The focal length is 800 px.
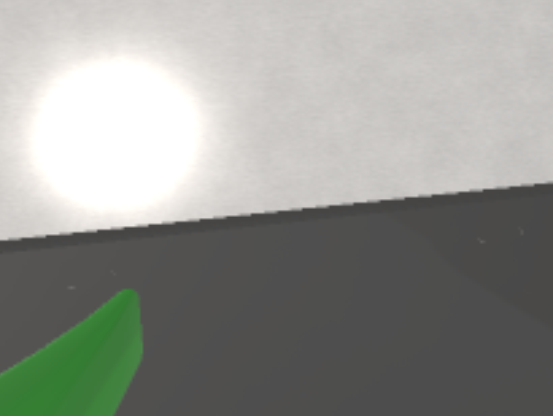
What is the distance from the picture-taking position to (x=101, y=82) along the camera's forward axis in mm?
1044

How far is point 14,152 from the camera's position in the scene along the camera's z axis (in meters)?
1.062

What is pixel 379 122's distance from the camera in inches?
40.20

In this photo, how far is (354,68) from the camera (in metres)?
1.016
